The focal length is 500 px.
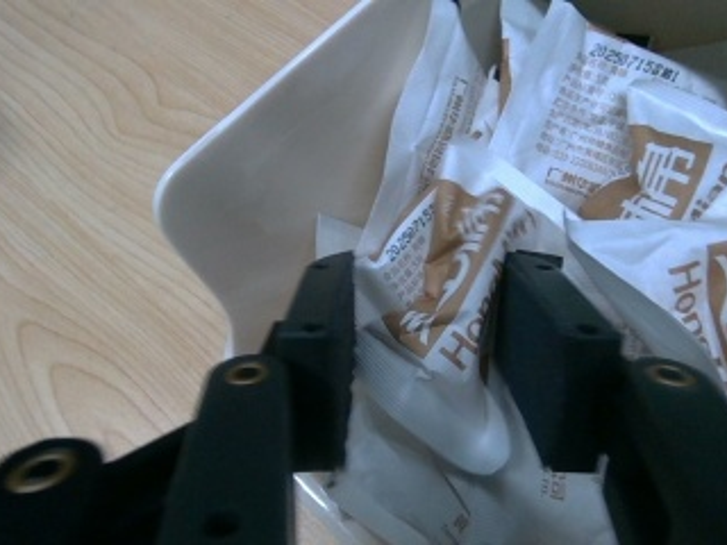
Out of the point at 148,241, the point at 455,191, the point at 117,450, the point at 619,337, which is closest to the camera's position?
the point at 619,337

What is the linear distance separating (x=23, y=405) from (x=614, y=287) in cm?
21.0

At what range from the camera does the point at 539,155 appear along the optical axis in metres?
0.113

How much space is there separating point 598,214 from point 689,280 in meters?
0.024

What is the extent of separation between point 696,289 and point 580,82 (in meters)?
0.054

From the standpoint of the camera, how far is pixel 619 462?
6.6cm

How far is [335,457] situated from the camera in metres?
0.078

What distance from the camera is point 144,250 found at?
219 mm

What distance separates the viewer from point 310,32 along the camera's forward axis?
0.901 ft

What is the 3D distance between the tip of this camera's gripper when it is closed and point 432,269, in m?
0.023

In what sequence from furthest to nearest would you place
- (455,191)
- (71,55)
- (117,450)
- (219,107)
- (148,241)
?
(71,55), (219,107), (148,241), (117,450), (455,191)

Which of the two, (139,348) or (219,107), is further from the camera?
(219,107)

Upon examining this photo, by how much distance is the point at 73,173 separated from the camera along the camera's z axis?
24.9 centimetres

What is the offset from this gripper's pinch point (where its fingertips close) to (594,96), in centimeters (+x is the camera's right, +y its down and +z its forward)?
(4.1, -4.7, 0.0)

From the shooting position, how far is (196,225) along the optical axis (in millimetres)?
94

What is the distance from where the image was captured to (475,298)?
0.281 ft

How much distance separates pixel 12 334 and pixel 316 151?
17.8 cm

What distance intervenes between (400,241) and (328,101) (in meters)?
0.034

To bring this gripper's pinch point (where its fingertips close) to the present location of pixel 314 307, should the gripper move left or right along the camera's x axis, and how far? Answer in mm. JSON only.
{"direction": "left", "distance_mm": 20}

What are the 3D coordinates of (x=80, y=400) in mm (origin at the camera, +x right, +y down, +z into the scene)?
(-107, 49, 190)

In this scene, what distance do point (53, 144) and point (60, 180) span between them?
2.8cm

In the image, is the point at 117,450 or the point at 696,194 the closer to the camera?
the point at 696,194

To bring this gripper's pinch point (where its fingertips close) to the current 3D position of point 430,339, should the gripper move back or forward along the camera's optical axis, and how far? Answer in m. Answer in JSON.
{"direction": "back", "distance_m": 0.026}

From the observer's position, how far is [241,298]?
0.382ft

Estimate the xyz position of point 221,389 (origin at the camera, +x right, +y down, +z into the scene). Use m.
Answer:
(-0.019, 0.015, 0.065)

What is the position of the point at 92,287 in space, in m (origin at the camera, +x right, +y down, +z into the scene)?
(-0.116, 0.006, 0.214)

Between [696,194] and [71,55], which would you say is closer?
[696,194]
